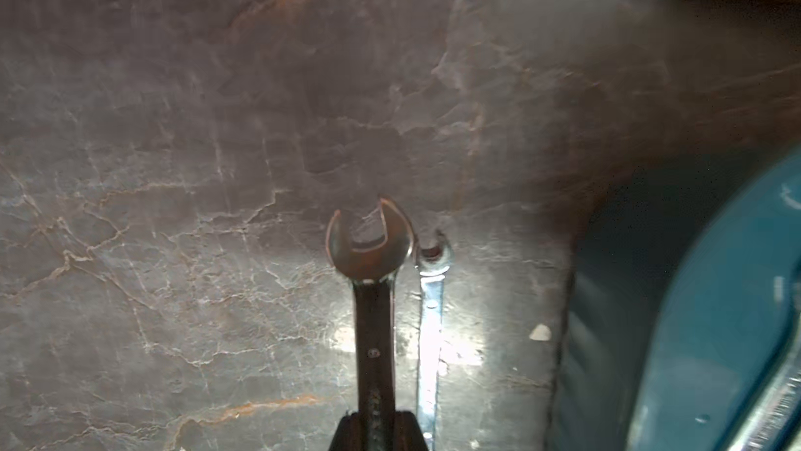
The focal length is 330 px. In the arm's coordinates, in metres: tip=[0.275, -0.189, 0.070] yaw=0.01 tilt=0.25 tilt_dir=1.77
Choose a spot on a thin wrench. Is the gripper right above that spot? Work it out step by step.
Thin wrench: at (431, 332)
Spot straight below the gripper: (378, 428)
Offset right in the picture: about 0.022 m
Offset up in the picture: about -0.002 m
Picture right, in the arm's axes = (cos(yaw), sin(yaw)) = (cos(0.01), sin(0.01)) = (1.000, 0.010)
Picture up, in the arm's axes = (-sin(yaw), cos(yaw)) = (-0.010, 1.000)
Move = offset right * picture right + offset up * picture up = 0.022 * (1.000, 0.010) + (-0.002) * (-0.010, 1.000) = (0.022, -0.002) m
Goal = tip + move = (0.275, -0.189) + (0.022, -0.002) = (0.297, -0.191) m
Length of the move = sqrt(0.022^2 + (-0.002)^2) = 0.022 m
Lined up (within 0.02 m)? 0.022 >= 0.02, so no
